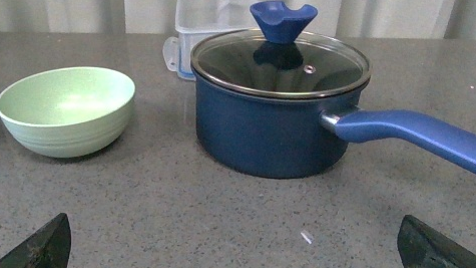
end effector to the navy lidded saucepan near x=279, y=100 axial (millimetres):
215
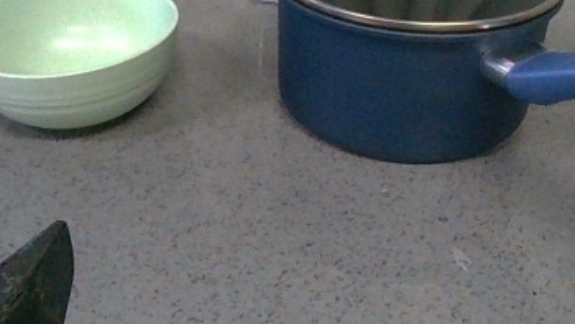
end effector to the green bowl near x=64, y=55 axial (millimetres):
329
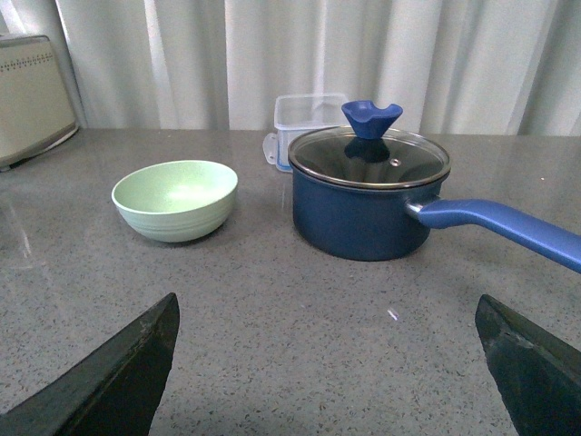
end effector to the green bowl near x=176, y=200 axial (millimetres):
331
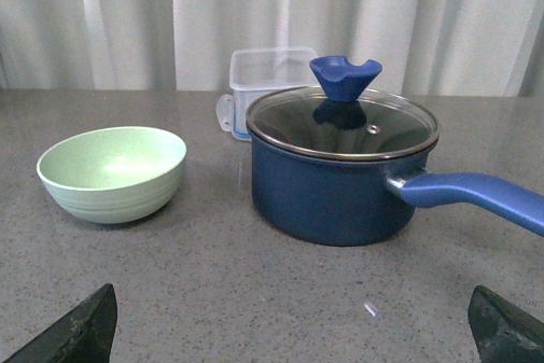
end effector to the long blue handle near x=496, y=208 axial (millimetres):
149
